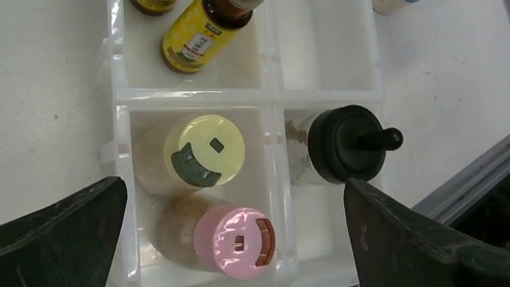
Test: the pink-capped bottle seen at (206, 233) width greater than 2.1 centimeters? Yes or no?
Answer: Yes
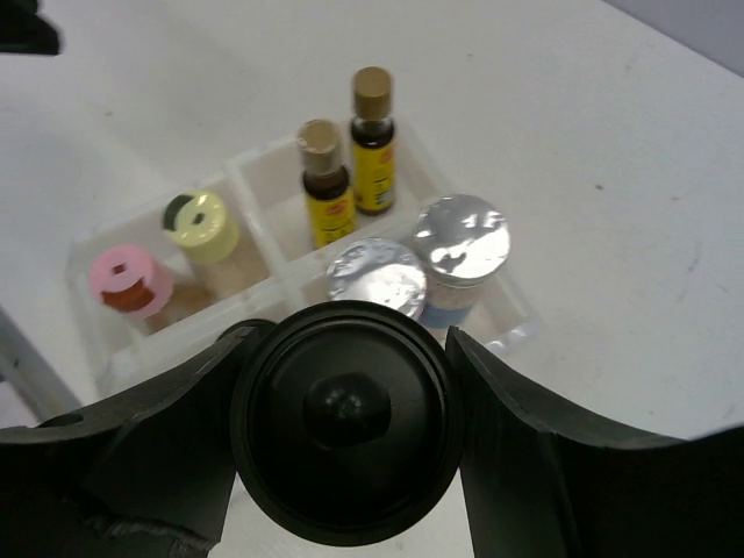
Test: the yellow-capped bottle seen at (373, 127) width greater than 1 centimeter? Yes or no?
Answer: Yes
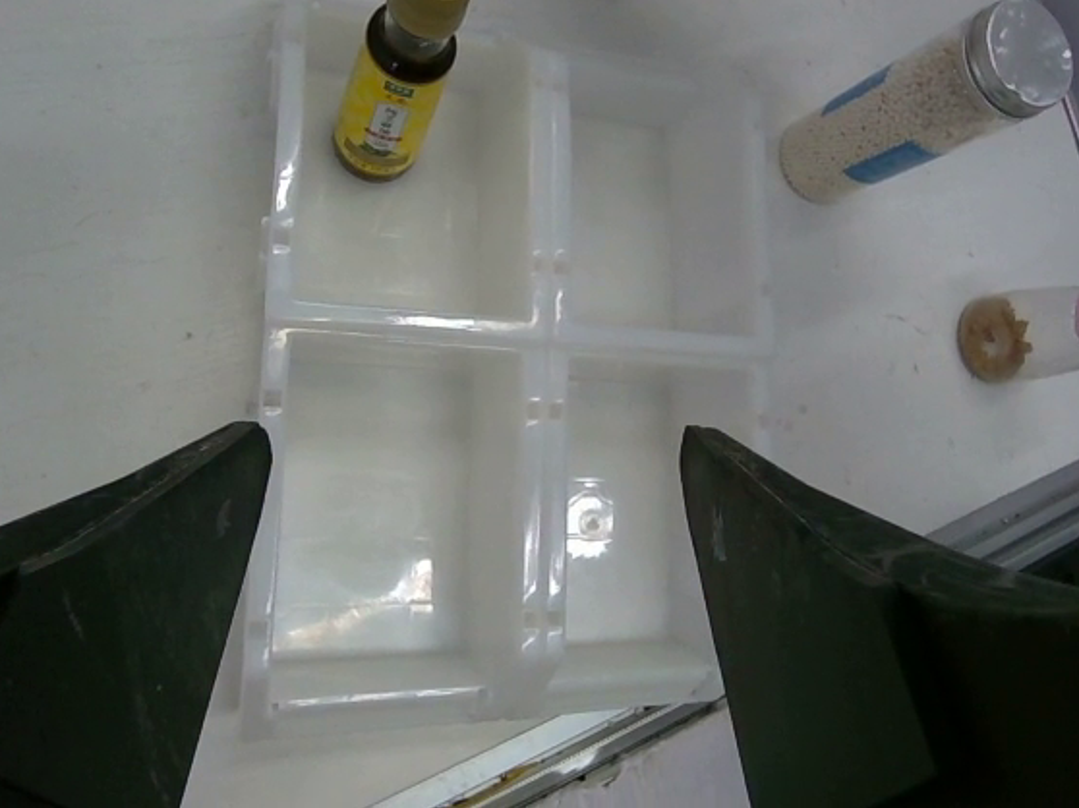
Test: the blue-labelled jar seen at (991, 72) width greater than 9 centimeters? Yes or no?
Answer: No
